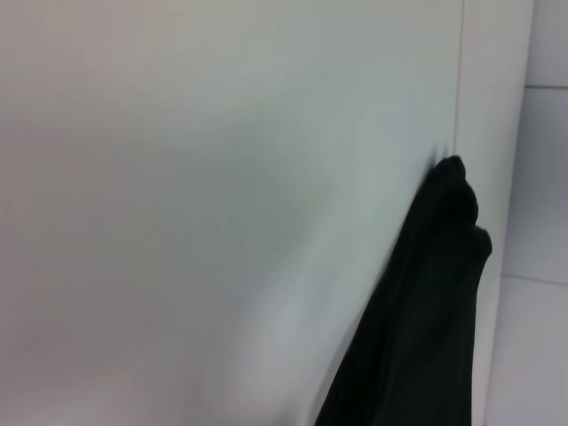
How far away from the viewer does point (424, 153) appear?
12.51 inches

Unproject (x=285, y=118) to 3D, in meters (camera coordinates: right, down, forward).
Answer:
(0.002, -0.027, 0.149)

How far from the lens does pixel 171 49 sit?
0.334 feet

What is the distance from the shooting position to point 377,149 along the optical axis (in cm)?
23.3

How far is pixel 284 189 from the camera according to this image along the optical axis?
155 millimetres

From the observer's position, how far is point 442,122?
1.156 ft

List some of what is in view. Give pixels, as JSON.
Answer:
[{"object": "black shirt", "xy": [426, 311]}]

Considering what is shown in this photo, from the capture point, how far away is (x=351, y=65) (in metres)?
0.190

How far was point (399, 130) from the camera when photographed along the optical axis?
0.857 ft

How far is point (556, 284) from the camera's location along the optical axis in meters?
1.041

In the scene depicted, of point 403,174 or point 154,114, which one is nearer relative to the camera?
point 154,114

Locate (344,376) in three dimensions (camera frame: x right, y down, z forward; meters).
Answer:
(0.028, 0.068, 0.229)

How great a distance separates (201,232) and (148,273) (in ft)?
0.061

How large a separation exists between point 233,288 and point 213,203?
2.5 cm

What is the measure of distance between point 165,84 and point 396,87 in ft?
0.546

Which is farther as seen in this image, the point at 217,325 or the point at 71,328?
the point at 217,325

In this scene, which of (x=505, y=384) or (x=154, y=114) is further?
(x=505, y=384)

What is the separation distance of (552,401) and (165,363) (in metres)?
1.245
